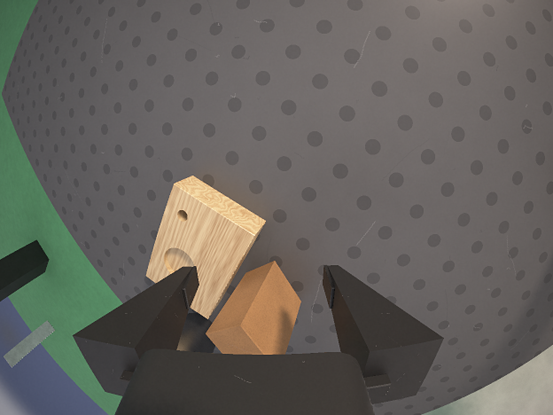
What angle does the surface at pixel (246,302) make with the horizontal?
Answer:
approximately 90 degrees
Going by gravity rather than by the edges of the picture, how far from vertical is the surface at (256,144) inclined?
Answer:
approximately 90 degrees
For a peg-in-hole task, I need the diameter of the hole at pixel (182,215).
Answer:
approximately 1.1 cm
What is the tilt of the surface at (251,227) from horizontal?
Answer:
approximately 89 degrees
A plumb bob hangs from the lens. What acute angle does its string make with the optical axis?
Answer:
approximately 23 degrees
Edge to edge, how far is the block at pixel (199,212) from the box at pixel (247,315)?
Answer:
approximately 0.8 cm
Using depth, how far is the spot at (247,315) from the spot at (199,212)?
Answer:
approximately 9.2 cm
